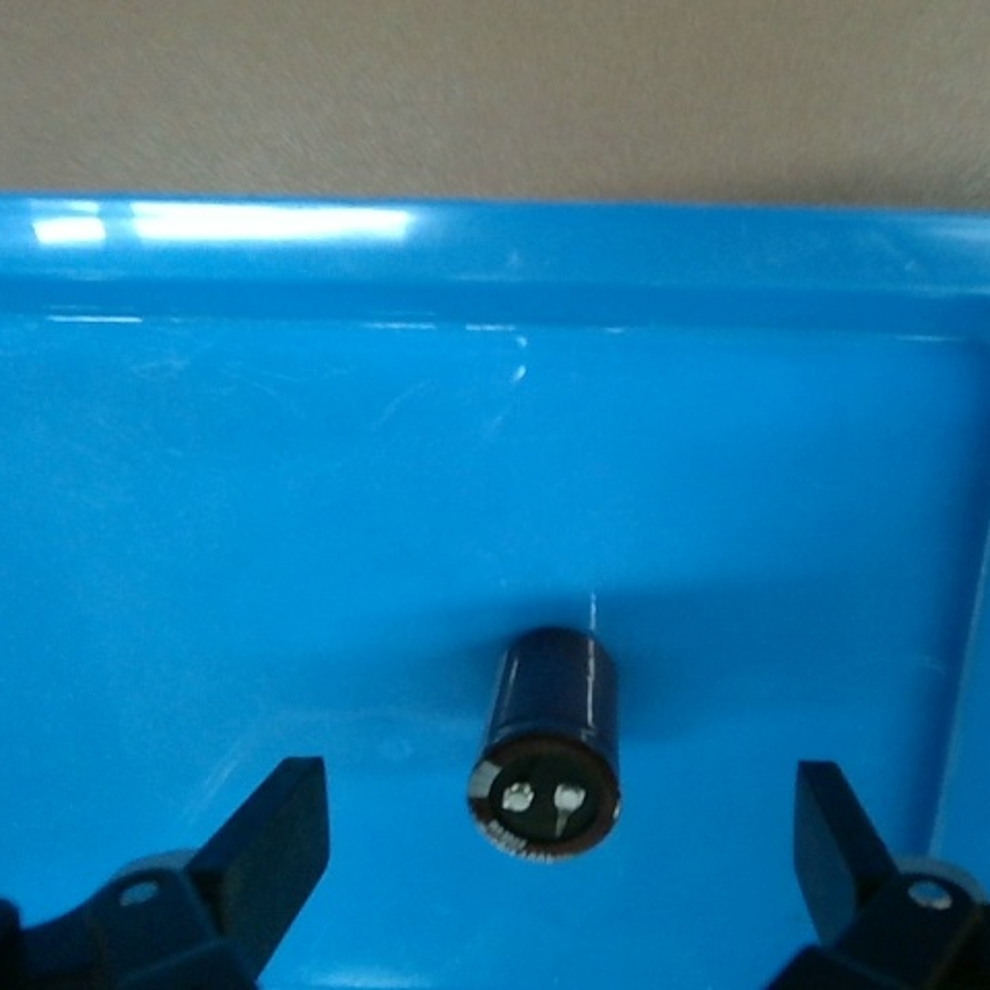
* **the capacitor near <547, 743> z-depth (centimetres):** 14.8
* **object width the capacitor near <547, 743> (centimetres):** 2.6
